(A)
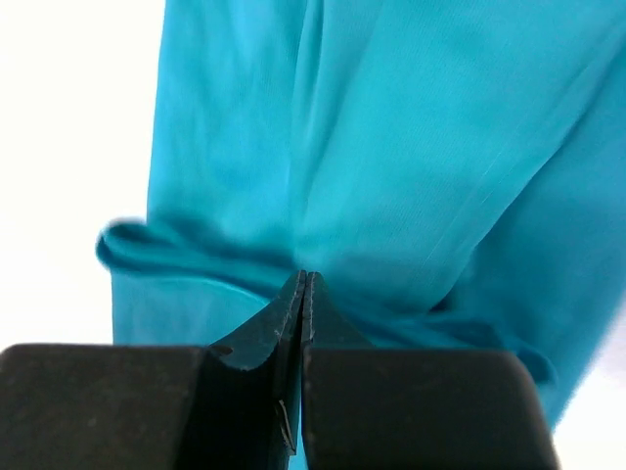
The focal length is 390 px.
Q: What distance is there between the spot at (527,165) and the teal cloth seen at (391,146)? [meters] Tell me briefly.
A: About 0.053m, straight-line.
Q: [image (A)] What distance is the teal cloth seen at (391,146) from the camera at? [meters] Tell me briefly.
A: 0.156m, roughly.
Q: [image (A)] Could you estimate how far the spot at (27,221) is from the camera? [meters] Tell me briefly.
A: 0.258m from the camera.
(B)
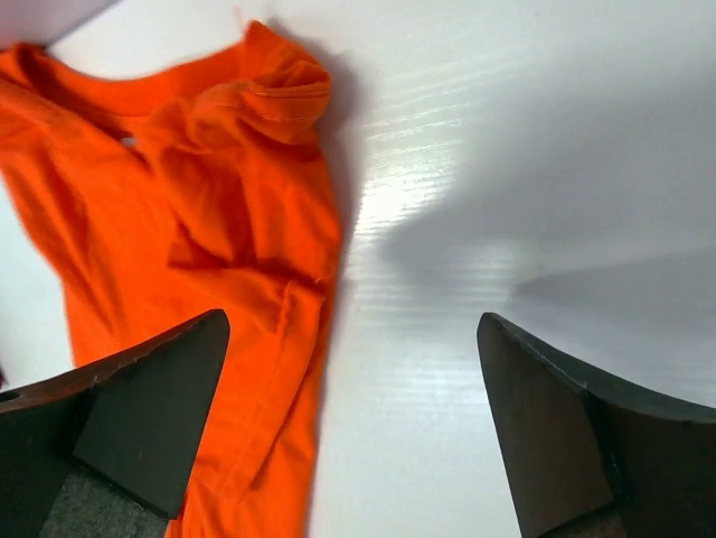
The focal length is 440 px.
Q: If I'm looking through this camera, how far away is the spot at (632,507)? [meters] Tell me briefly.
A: 0.065m or so.
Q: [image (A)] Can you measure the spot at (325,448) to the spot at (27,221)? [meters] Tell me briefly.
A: approx 0.305m
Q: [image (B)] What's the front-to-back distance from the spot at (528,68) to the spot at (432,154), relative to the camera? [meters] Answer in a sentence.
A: My estimate is 0.023m.
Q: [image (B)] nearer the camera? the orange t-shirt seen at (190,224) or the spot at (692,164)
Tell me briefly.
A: The spot at (692,164).
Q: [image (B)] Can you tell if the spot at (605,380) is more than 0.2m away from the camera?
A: No
